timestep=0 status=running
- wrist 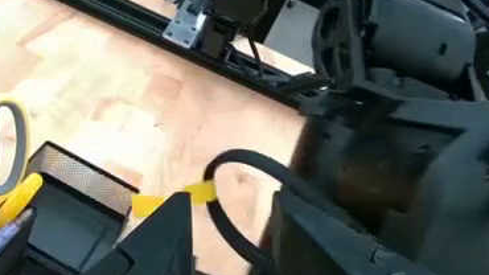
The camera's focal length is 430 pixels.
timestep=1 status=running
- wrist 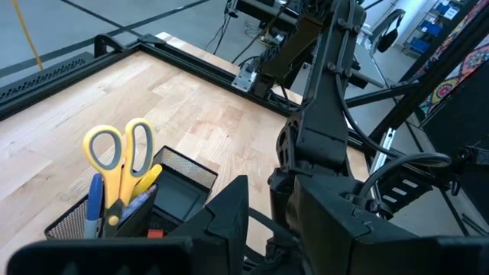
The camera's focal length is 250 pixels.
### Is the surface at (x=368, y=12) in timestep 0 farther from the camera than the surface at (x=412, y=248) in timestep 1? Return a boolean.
true

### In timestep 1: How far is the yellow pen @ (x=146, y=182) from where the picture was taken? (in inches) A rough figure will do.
11 in

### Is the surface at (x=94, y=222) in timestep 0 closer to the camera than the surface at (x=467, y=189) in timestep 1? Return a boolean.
true

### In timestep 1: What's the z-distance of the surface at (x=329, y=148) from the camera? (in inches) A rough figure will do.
11 in

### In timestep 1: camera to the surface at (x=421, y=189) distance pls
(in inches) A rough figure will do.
29 in

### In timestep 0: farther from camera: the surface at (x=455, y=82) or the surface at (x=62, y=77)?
the surface at (x=62, y=77)

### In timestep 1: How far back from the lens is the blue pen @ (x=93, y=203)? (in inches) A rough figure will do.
10 in

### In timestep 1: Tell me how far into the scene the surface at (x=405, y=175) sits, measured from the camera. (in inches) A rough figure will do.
29 in

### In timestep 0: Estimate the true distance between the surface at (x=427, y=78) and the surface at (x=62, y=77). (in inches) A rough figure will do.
18 in

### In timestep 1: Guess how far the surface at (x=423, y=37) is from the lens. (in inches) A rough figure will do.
173 in

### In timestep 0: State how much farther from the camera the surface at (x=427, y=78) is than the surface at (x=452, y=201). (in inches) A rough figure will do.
3 in

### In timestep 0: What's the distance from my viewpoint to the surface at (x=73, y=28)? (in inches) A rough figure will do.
25 in

